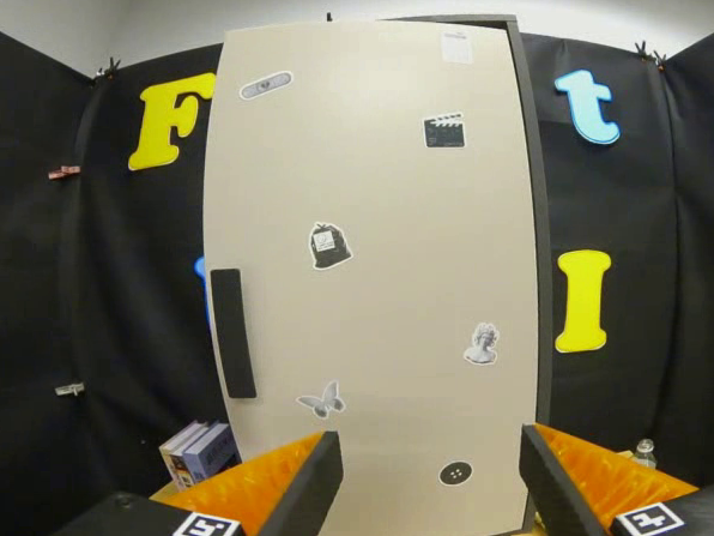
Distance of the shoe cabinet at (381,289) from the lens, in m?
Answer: 0.356 metres
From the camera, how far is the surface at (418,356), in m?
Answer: 0.358 metres
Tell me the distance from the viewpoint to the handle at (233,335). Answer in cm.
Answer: 33.8 centimetres
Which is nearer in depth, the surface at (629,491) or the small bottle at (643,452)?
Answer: the surface at (629,491)
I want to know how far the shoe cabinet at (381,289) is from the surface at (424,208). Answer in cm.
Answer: 9.6 centimetres
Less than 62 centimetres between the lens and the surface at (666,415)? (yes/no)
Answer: no
